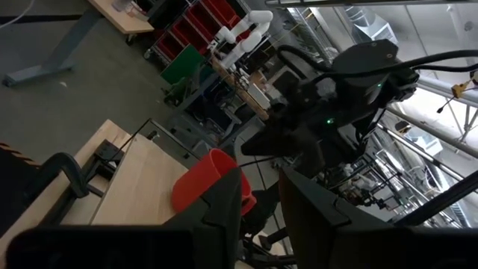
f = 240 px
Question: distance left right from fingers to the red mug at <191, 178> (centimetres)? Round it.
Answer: Left: 8 cm

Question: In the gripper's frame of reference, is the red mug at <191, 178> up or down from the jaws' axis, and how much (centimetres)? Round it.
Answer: Down: 11 cm

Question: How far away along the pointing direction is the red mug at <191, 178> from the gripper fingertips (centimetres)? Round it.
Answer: Roughly 20 cm

